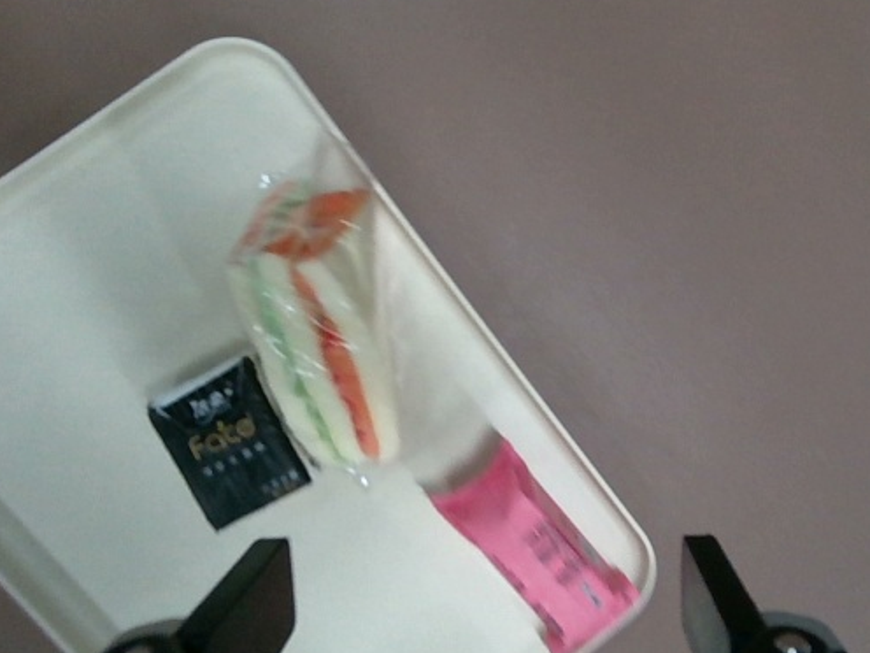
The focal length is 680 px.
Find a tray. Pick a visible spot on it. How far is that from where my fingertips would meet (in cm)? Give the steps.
Where the fingertips would meet: at (493, 544), depth ≈ 15.5 cm
Tray: at (97, 248), depth ≈ 34.2 cm
Forward = object depth - fingertip depth = 34.2 - 15.5 = 18.7 cm
Right of the fingertips ≈ -21.4 cm
Down from the fingertips ≈ -8.6 cm
Total distance = √(forward² + right² + down²) = √(18.7² + (-21.4)² + (-8.6)²) = 29.7 cm
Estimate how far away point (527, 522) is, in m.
0.34
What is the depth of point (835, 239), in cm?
40.3
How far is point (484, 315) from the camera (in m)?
0.37
